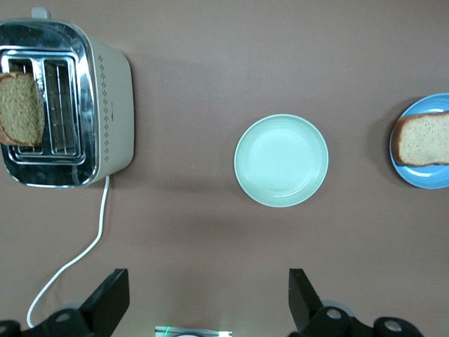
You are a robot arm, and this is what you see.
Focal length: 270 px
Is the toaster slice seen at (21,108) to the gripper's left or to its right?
Left
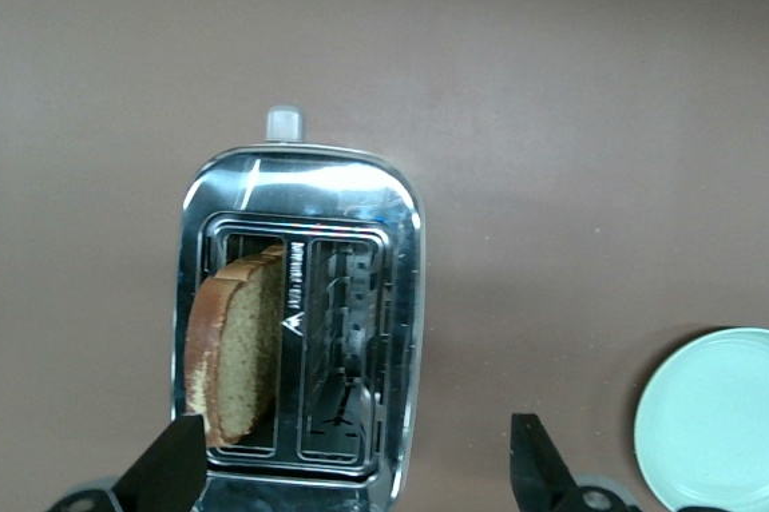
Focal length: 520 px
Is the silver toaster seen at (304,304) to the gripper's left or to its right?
Left
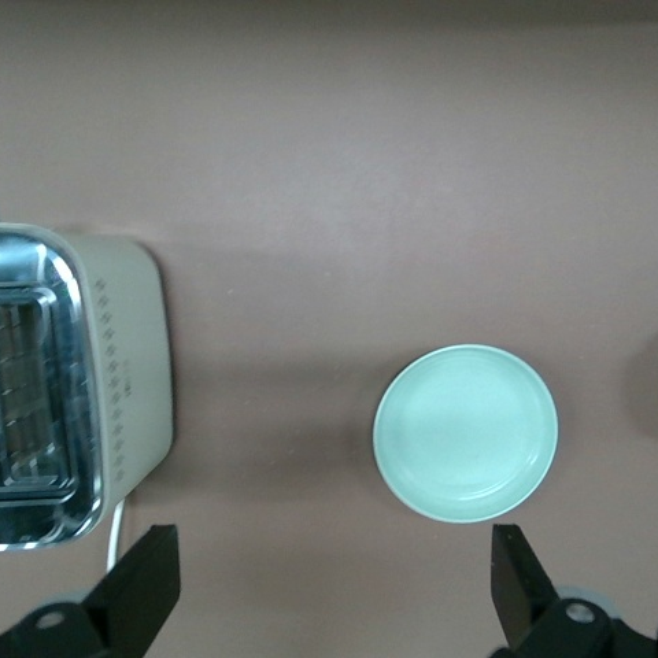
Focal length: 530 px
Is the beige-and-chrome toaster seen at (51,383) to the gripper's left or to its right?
Left
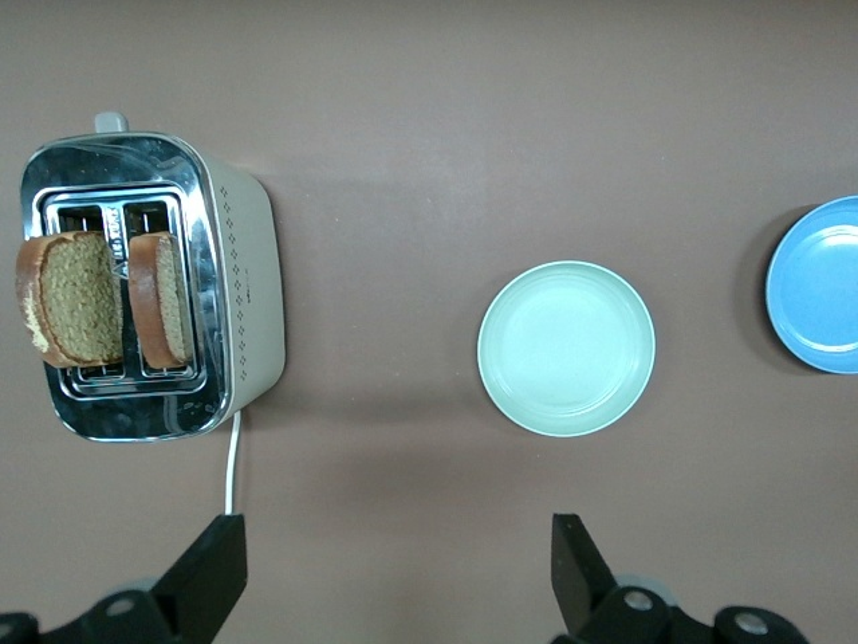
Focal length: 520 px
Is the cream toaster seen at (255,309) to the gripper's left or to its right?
Left
